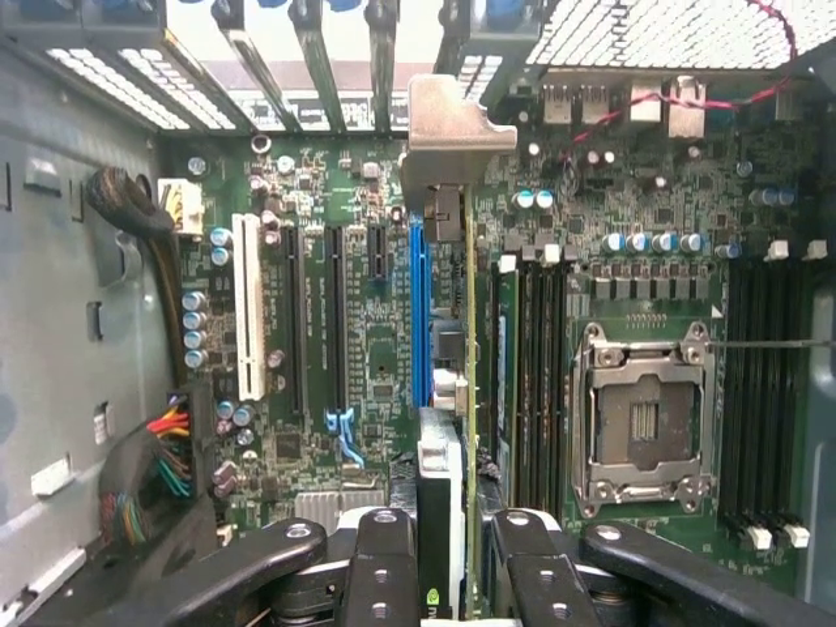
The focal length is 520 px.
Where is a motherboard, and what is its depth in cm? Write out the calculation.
Pixel: (619, 238)
Opposite edges: (185, 341), (800, 355)
Apparent span = sqrt((800 - 185)**2 + (355 - 341)**2) = 615 px
Physical span ~ 31.2 cm
Distance = focal length * physical span / apparent span = 520 * 31.2 / 615 = 26.4 cm
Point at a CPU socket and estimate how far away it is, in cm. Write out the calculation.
Pixel: (643, 395)
Opposite edges: (642, 342), (642, 500)
Apparent span = 500 - 342 = 158 px
Physical span ~ 8.3 cm
Distance = focal length * physical span / apparent span = 520 * 8.3 / 158 = 27.3 cm
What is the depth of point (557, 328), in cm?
25.7
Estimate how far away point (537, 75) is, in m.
0.221
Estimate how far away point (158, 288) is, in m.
0.241
